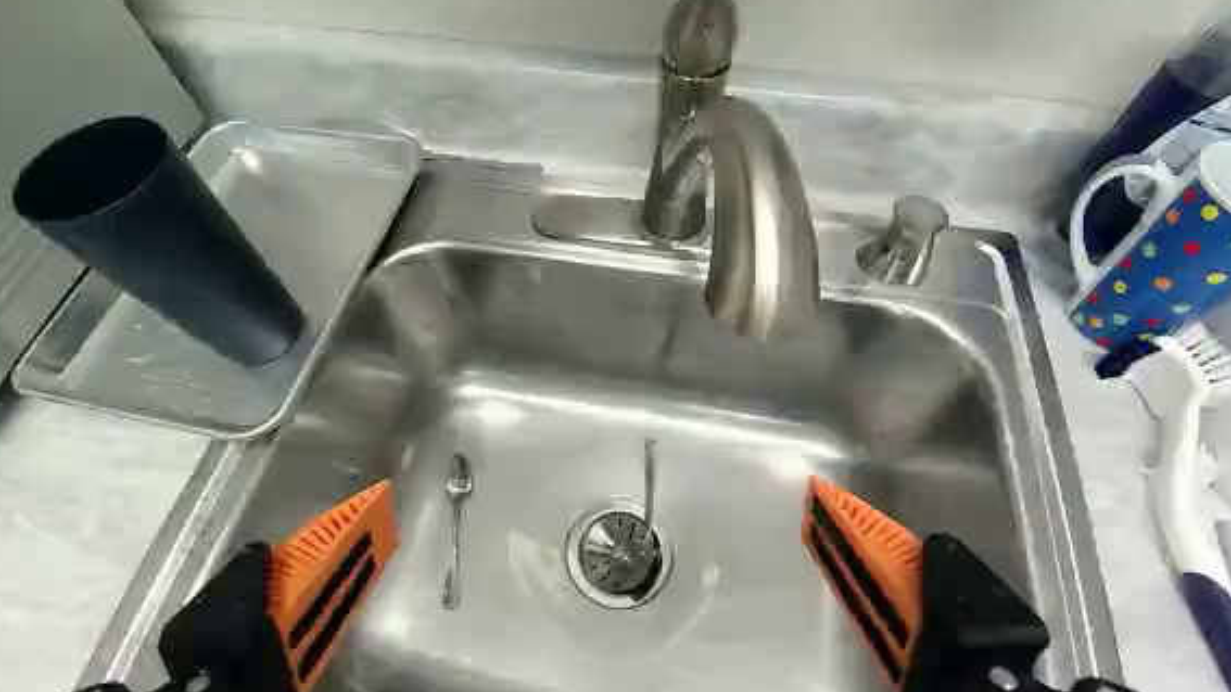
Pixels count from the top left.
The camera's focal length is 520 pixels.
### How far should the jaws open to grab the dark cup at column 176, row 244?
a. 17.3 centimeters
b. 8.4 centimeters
b. 8.4 centimeters

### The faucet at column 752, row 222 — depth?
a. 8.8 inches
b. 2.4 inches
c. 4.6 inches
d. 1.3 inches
a. 8.8 inches

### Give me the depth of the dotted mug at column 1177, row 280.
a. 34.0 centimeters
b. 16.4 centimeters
a. 34.0 centimeters

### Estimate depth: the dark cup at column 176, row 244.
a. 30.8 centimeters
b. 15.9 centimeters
a. 30.8 centimeters

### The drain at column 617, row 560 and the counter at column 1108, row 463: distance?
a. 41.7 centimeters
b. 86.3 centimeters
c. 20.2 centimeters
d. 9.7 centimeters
a. 41.7 centimeters

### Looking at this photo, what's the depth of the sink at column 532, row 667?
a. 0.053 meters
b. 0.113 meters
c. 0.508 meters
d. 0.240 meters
c. 0.508 meters

